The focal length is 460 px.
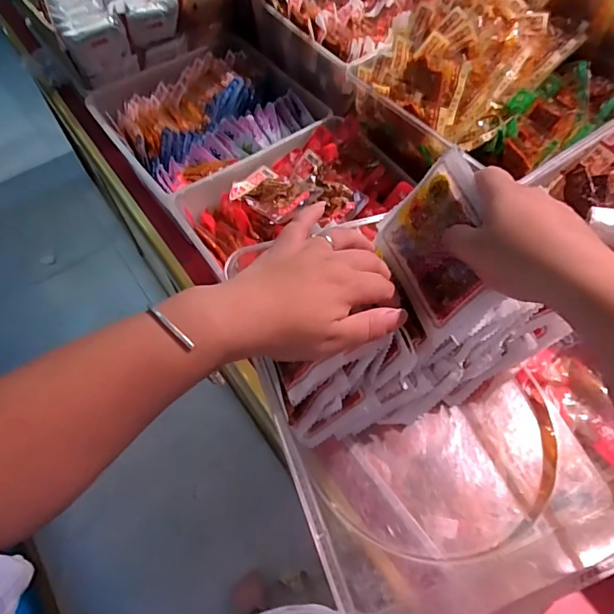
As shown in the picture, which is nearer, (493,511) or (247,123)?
(493,511)

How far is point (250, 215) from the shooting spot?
61.8cm

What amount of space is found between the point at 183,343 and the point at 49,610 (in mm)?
1139

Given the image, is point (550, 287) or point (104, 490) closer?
point (550, 287)

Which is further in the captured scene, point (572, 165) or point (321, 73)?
point (321, 73)

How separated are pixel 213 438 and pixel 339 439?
87.5 cm

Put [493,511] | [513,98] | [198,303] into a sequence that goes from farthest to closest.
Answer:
1. [513,98]
2. [493,511]
3. [198,303]

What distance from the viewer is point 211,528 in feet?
3.91

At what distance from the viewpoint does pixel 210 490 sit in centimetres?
121.6

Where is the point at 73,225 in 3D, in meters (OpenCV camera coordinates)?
(-0.849, -0.296, 1.686)

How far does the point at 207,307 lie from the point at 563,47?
0.62 metres

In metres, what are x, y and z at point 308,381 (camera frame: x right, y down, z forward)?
(0.001, 0.054, 0.334)

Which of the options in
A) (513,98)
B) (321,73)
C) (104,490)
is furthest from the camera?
(104,490)

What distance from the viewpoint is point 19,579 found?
233 mm

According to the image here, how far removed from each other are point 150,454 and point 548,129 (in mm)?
1095

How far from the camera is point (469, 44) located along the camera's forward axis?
58.5 cm

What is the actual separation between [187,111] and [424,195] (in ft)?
1.85

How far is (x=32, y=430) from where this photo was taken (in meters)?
0.23

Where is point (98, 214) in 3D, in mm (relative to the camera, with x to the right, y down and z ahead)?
(-771, -343, 1719)

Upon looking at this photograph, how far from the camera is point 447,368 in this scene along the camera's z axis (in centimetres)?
41.6

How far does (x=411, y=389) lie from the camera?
0.41m

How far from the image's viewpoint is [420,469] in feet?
1.64

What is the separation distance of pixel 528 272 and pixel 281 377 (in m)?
0.19
